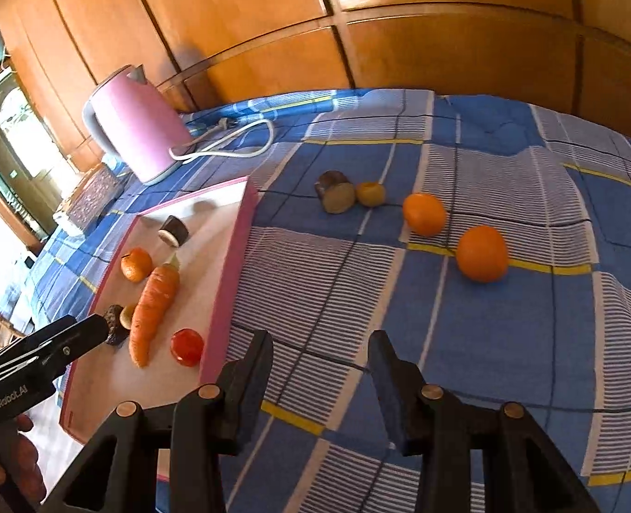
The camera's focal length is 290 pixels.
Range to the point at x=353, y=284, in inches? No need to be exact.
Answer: 8 inches
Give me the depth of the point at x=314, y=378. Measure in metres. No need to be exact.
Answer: 0.17 metres
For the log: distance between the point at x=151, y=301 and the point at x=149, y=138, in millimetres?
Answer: 366 millimetres
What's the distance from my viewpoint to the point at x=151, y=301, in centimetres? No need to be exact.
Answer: 23 centimetres
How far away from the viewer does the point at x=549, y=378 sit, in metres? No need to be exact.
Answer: 0.12 metres
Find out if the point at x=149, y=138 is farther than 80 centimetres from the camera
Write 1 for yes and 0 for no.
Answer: 0
